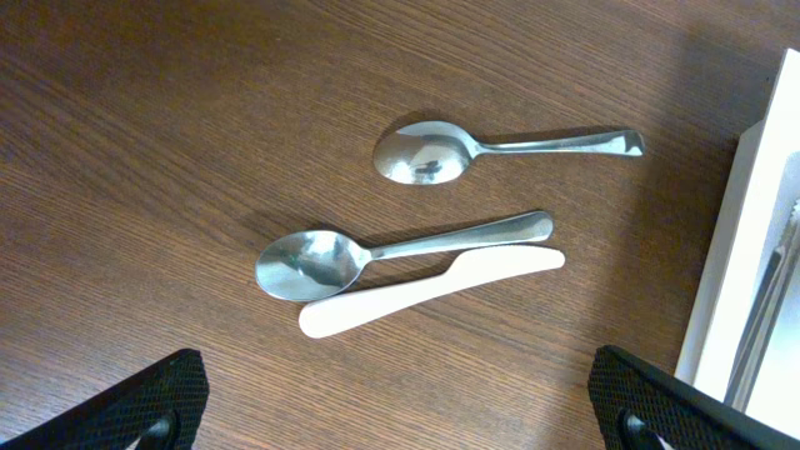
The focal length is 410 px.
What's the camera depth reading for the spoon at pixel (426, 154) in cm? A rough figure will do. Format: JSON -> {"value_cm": 27}
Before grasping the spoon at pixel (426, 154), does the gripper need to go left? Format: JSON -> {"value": false}
